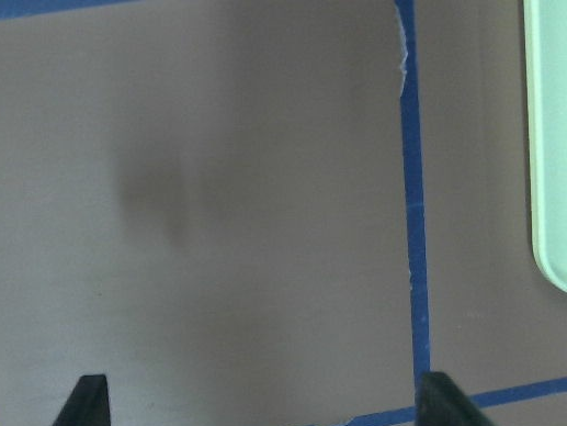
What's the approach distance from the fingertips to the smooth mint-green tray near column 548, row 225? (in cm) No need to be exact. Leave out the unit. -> 13
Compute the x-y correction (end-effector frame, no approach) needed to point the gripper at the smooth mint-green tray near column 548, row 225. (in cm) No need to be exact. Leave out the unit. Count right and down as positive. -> (16, -3)
